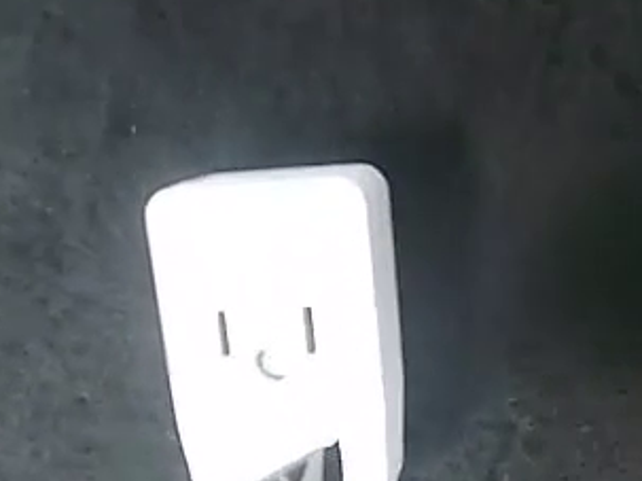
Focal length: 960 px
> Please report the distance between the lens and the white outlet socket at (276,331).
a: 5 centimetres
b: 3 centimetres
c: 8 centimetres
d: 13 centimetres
d: 13 centimetres
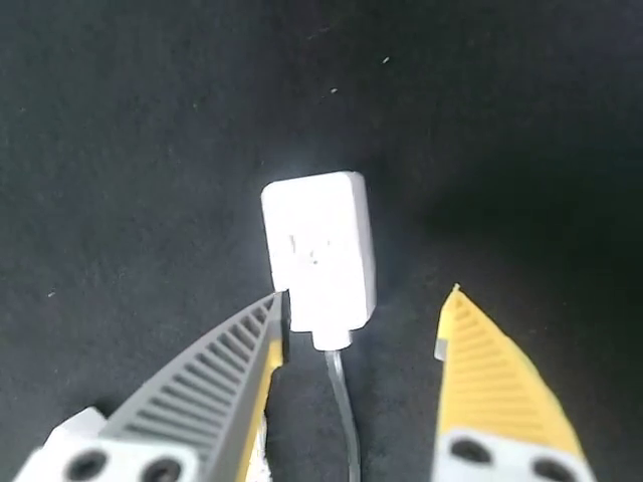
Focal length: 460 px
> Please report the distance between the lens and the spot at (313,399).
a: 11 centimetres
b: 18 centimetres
b: 18 centimetres
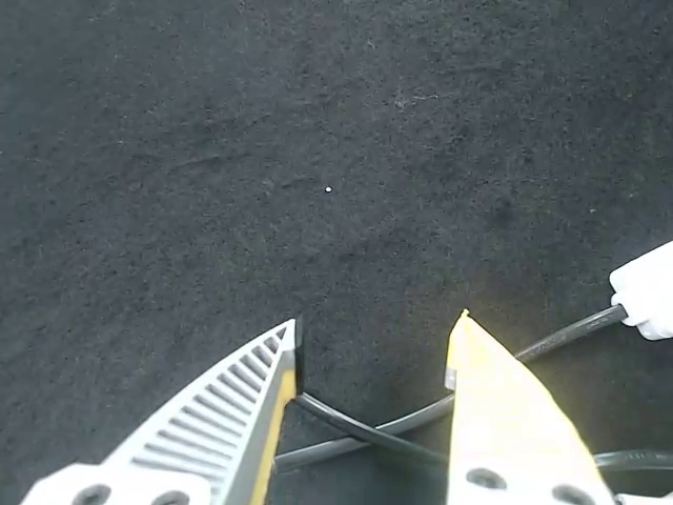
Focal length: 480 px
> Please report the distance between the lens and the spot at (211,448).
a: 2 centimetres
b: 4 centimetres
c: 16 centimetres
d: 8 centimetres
d: 8 centimetres
